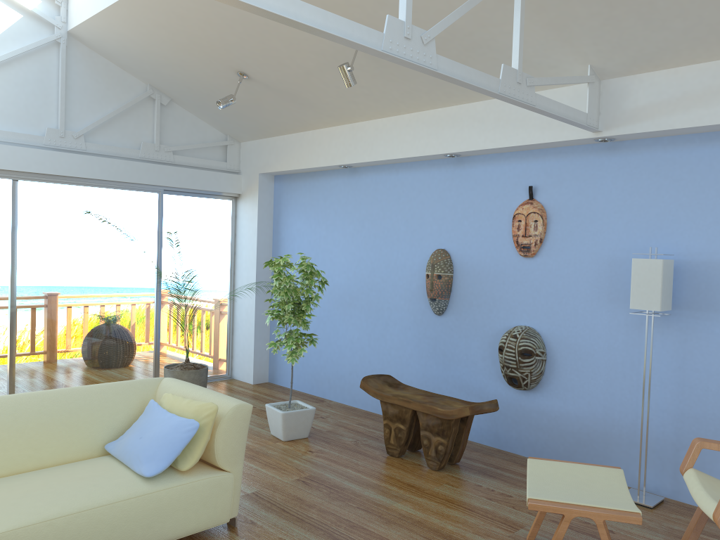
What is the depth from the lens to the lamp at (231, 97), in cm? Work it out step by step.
Opposite edges: (246, 74), (220, 109)
True span parallel to the image plane: about 36.5 cm
Span in pixels = sqrt((246 - 220)^2 + (109 - 74)^2) = 44 px
Focal length: about 620 px
Depth = focal length * true span / span in pixels = 620 * 36.5 / 44 = 514.3 cm
